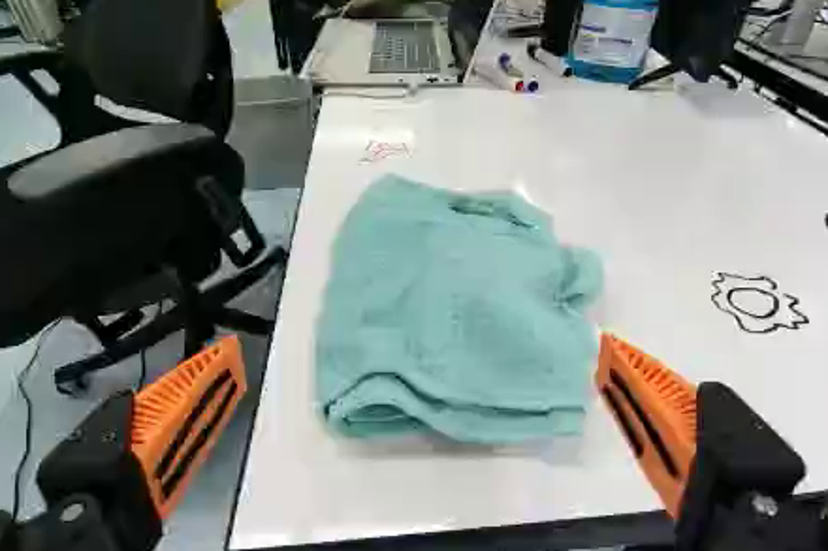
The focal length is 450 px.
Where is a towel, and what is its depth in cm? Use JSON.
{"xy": [461, 316], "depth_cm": 26.9}
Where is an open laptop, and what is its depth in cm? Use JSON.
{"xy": [382, 51], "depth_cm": 69.6}
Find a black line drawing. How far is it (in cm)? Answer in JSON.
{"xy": [757, 305], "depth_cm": 31.4}
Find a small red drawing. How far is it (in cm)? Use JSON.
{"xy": [386, 149], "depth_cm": 47.8}
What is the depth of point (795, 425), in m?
0.24
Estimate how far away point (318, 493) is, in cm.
20.1
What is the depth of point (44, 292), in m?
0.67
